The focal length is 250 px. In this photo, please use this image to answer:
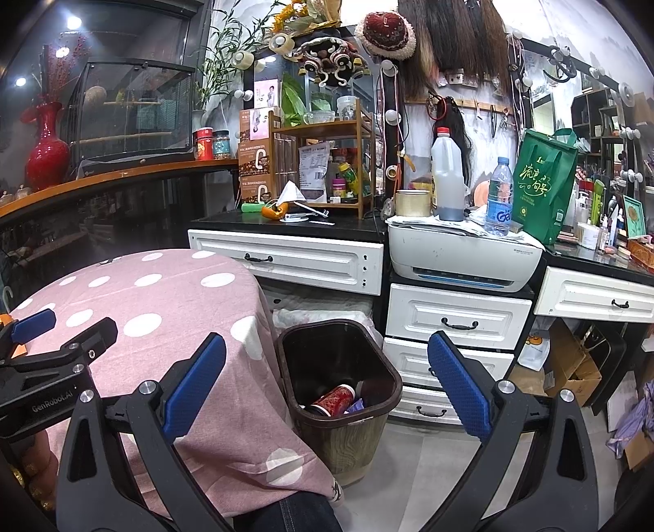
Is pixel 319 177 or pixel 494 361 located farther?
pixel 319 177

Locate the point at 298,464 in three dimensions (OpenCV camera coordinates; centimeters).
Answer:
(-4.1, 27.0, 26.1)

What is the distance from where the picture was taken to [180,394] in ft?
0.22

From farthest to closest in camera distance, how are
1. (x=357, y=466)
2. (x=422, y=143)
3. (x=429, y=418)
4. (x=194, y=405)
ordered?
(x=422, y=143)
(x=429, y=418)
(x=357, y=466)
(x=194, y=405)

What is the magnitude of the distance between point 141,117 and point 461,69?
135.6cm

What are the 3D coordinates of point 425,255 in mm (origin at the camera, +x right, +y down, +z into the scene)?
(236, -23, 584)

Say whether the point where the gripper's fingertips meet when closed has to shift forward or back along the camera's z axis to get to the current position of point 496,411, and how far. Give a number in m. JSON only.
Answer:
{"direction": "back", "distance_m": 0.073}

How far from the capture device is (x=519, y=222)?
0.59 meters

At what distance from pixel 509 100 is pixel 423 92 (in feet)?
1.22

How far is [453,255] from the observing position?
0.55 meters

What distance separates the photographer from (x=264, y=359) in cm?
32.5

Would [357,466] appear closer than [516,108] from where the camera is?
Yes

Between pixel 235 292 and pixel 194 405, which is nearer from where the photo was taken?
pixel 194 405

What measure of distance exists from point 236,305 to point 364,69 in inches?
41.91

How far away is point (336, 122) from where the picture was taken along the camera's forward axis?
0.73 m

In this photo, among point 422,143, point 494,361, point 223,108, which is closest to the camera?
point 494,361

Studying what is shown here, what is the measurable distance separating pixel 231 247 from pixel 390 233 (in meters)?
0.55

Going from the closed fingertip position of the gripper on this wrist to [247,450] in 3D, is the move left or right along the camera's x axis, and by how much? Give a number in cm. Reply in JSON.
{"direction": "left", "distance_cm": 9.1}

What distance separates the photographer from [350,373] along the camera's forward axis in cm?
65.6

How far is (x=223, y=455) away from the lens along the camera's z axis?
0.615ft

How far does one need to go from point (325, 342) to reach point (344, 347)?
0.05 meters

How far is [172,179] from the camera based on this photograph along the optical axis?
51.15 inches

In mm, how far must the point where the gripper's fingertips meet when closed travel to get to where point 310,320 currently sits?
669

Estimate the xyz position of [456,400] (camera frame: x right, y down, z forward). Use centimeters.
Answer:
(4.9, 5.2, 7.8)

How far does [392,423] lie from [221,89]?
6.048 feet

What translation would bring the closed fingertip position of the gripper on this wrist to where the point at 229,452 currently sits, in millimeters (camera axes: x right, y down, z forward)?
(-104, 160, 65)

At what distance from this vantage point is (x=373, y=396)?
1.754 feet
